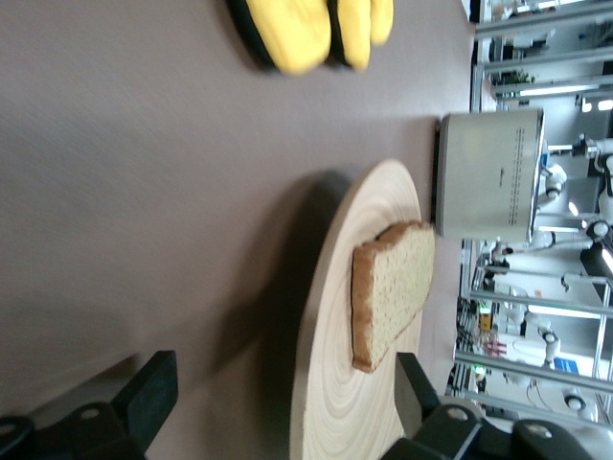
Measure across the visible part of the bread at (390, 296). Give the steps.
Physical size ≈ 10.7 cm
Edge pixels: (386, 352), (396, 223)
Apparent size = √((396 - 386)² + (352 - 223)²) = 129 px
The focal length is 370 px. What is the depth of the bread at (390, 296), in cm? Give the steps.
Distance = focal length · physical size / apparent size = 370 · 10.7 / 129 = 30.7 cm
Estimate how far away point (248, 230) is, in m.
0.204
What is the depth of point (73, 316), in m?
0.121
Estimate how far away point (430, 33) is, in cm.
61.5
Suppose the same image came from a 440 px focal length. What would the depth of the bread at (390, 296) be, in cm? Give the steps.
Distance = focal length · physical size / apparent size = 440 · 10.7 / 129 = 36.5 cm
